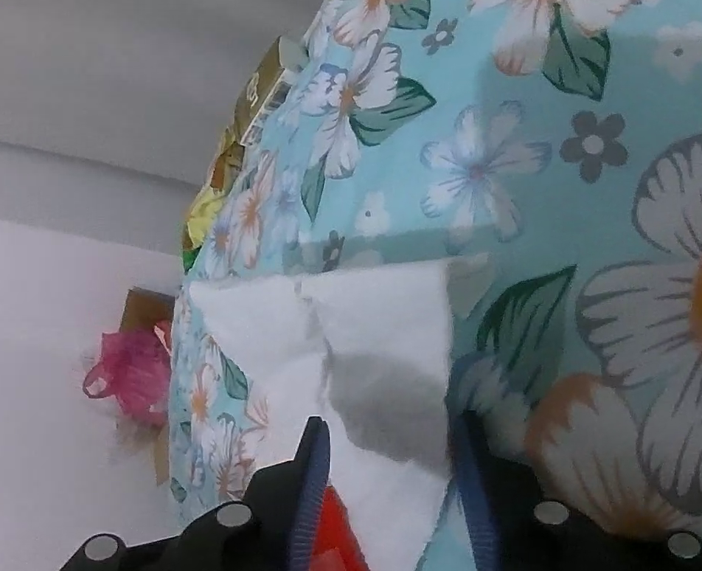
please estimate depth for the point at (335, 169)
Options: 187 cm | 87 cm | 41 cm | 19 cm
-> 19 cm
depth of the point at (327, 174)
Options: 4 cm | 20 cm | 2 cm | 9 cm
-> 20 cm
The point at (423, 393) or the point at (369, 89), farther from camera?
Options: the point at (369, 89) | the point at (423, 393)
-> the point at (369, 89)
If I'm looking through this camera, how far away is the point at (167, 180)?
Options: 53 cm | 115 cm | 251 cm
-> 115 cm
depth of the point at (376, 63)
Options: 38 cm | 80 cm | 18 cm
-> 18 cm
What's the camera's distance to the point at (690, 471)?
Options: 6 cm | 9 cm
-> 6 cm
